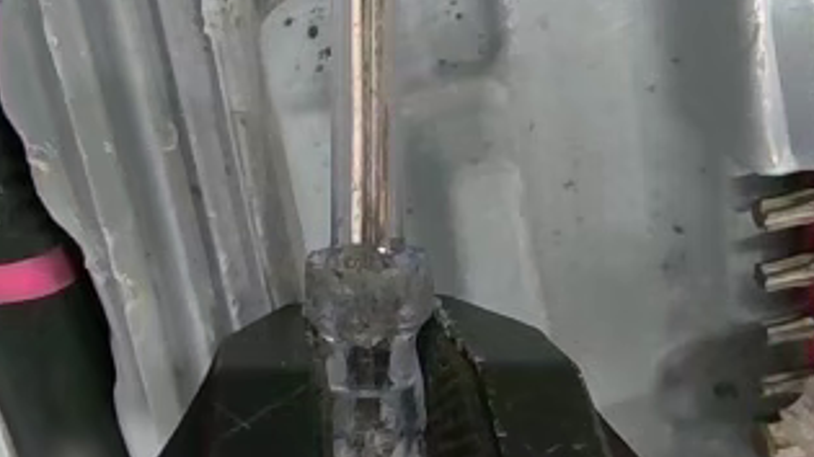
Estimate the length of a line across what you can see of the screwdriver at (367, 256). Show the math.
Actual size ~ 1.0 cm
Edges: (310, 257), (421, 256)
Size in pixels = sqrt((421 - 310)**2 + (257 - 256)**2) = 111 px
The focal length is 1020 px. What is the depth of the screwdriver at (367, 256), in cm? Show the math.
Depth = focal length * actual size / size in pixels = 1020 * 1.0 / 111 = 9.2 cm
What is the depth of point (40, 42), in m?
0.099
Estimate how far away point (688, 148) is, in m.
0.119
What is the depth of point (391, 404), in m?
0.093
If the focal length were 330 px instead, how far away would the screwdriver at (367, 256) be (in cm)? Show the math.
Depth = focal length * actual size / size in pixels = 330 * 1.0 / 111 = 3.0 cm
